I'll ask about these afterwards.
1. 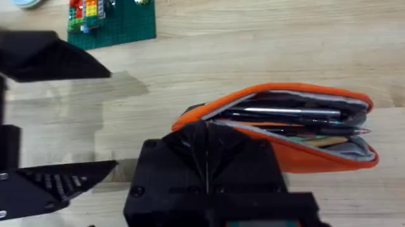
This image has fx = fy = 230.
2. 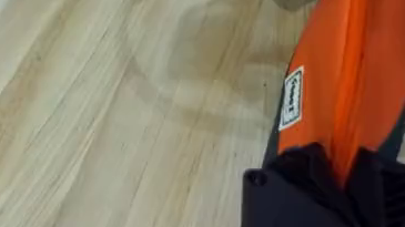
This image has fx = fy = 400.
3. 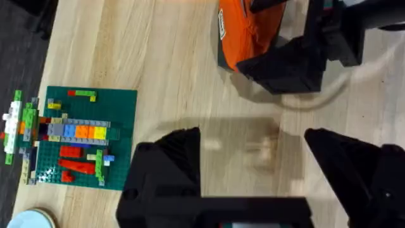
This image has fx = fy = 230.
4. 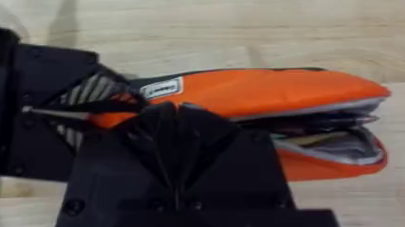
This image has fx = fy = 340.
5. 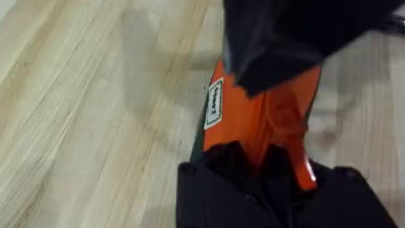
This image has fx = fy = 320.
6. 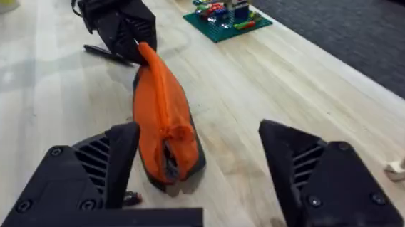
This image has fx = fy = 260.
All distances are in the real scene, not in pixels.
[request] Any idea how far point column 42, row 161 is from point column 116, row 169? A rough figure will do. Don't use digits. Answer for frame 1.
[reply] one hundred twenty-five millimetres
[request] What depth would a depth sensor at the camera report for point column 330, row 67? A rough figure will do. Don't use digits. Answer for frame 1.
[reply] three hundred thirty-three millimetres
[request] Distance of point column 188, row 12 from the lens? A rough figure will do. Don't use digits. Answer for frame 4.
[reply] three hundred forty-two millimetres
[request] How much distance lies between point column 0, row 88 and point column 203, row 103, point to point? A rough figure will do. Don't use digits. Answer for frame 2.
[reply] one hundred sixty-six millimetres
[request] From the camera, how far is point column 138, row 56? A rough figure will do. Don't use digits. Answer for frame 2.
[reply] three hundred thirty-four millimetres
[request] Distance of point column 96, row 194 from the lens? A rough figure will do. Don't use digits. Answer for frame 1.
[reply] three hundred thirty-five millimetres
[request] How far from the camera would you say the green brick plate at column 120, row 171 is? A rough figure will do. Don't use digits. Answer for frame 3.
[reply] three hundred sixty-six millimetres
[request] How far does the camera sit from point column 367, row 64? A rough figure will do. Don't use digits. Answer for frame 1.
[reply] three hundred twenty-seven millimetres
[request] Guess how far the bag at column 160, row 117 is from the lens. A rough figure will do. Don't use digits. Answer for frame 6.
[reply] two hundred ninety-four millimetres
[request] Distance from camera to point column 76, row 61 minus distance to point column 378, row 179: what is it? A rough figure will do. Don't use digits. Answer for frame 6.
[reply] two hundred forty-seven millimetres
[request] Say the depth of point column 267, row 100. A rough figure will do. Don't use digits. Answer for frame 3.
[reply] three hundred fifty-one millimetres
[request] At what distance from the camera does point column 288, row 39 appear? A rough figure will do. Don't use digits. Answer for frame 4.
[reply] three hundred thirty-nine millimetres
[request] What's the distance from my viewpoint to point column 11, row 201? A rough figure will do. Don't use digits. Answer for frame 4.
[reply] three hundred fourteen millimetres
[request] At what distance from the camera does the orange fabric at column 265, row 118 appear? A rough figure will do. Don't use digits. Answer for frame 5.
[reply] one hundred seventy-one millimetres
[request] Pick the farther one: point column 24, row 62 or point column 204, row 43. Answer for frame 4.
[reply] point column 204, row 43
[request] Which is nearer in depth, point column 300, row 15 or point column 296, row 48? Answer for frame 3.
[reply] point column 296, row 48
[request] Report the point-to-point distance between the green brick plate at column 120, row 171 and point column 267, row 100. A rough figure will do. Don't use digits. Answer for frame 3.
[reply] two hundred fifty-five millimetres
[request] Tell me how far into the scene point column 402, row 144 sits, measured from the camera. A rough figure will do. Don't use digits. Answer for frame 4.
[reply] three hundred twenty-six millimetres
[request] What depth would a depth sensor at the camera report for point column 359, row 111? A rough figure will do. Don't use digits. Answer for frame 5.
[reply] two hundred ninety-three millimetres
